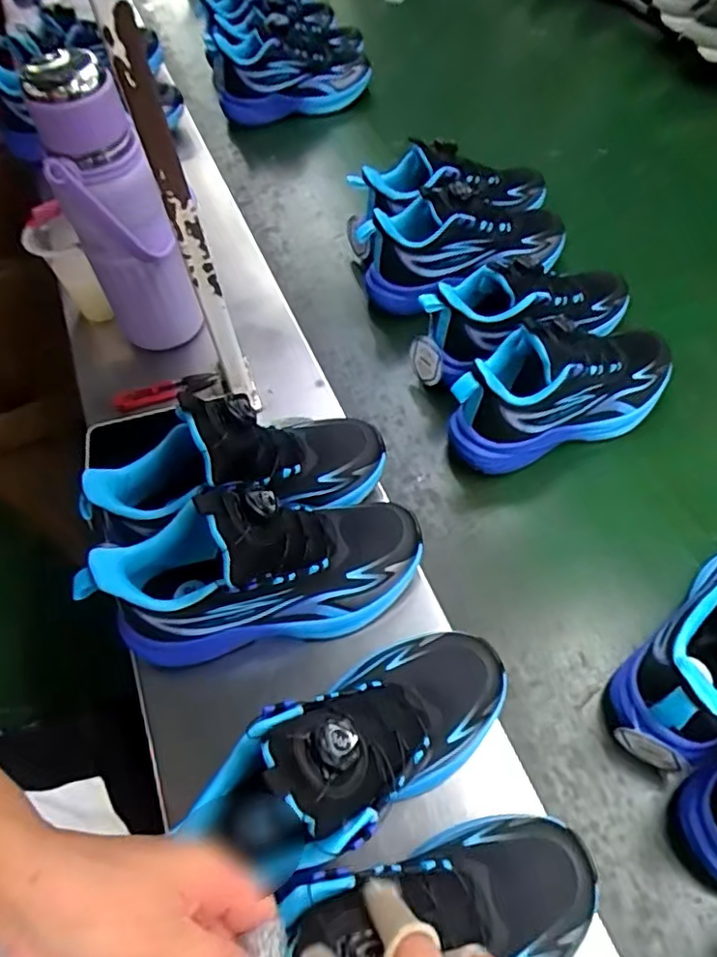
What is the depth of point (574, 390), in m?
0.522
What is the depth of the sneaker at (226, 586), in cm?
43.9
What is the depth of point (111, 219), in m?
0.527
